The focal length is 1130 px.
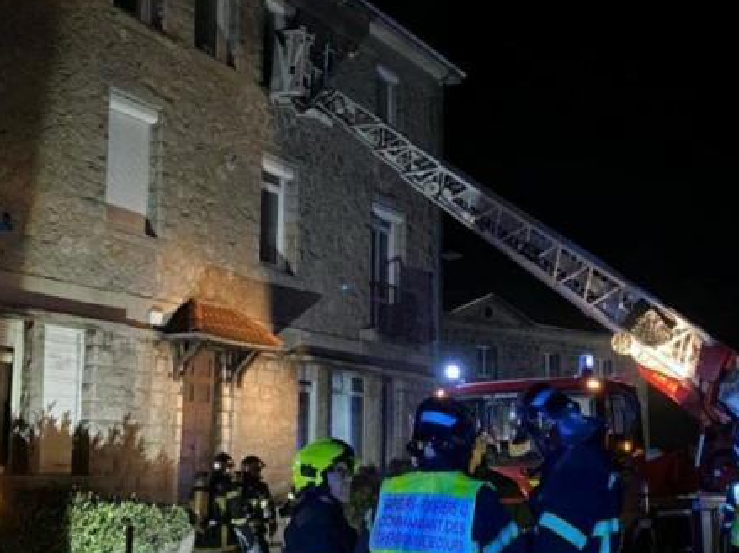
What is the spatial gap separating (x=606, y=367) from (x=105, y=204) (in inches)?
1247

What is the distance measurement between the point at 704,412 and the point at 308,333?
6989 mm

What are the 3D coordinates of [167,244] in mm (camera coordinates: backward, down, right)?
(-16061, -452, -2860)

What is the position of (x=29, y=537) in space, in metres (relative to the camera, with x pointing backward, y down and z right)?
(-12.50, 2.89, -3.76)

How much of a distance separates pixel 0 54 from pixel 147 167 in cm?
288

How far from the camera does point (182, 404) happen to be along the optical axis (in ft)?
52.7

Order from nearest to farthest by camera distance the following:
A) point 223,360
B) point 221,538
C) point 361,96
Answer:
point 221,538 → point 223,360 → point 361,96

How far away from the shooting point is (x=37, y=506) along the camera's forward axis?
12729 mm

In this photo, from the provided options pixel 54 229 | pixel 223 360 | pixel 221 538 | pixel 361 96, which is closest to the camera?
pixel 221 538

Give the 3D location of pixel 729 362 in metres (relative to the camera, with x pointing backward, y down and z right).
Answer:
(-14.15, 1.08, 4.55)

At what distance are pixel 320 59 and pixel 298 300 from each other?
4359mm

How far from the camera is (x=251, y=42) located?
1853cm

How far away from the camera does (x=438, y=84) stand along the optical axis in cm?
2397

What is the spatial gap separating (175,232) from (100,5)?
3.27m

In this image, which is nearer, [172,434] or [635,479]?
[635,479]

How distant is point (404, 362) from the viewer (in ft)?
70.8

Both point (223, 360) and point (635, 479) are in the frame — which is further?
point (223, 360)

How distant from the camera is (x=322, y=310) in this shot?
1939 centimetres

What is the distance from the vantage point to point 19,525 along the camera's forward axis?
1250 cm

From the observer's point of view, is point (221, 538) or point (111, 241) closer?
point (221, 538)

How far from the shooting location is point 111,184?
15500 millimetres

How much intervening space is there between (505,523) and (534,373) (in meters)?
35.1

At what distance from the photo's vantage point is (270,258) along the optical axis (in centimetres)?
1877
